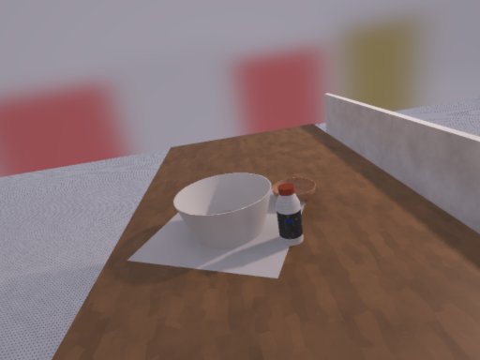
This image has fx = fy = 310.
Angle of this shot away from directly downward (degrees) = 69
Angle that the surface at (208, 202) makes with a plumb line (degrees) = 16
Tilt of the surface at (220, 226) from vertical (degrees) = 16
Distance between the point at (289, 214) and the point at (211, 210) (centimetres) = 24.5
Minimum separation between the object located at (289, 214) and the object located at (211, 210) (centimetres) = 2.3
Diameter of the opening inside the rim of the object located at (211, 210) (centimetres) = 20.6
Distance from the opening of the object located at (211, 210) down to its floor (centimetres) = 8.6
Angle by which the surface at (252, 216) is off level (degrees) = 74
